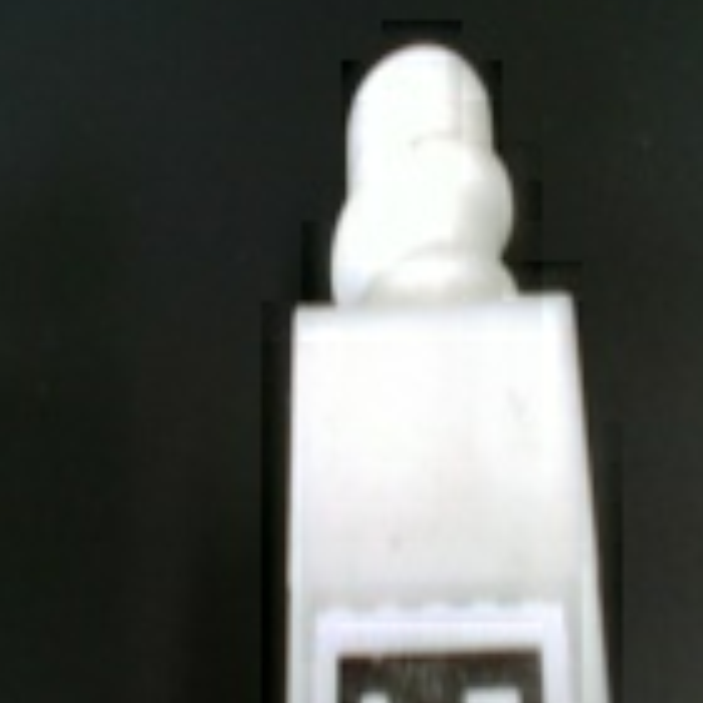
<question>So how far is the surface at (12, 37) from the surface at (188, 569)?</question>
<answer>roughly 6.6 cm</answer>
<question>Which of the two, the surface at (318, 77) or the surface at (188, 569), is further from the camera?</question>
<answer>The surface at (318, 77) is further away.</answer>
<question>Give me the depth of the surface at (298, 579).</question>
<answer>The camera is 7.0 cm from the surface at (298, 579).</answer>
<question>how far between the surface at (318, 77) and the surface at (22, 564)</question>
<answer>approx 6.3 cm</answer>
<question>How much extra distance from the camera does the surface at (123, 118) have compared with the surface at (22, 564)?</question>
<answer>2.2 cm, approximately.</answer>
<question>How distant is the surface at (47, 153) from the surface at (298, 579)?</question>
<answer>It comes to 8.2 cm.</answer>
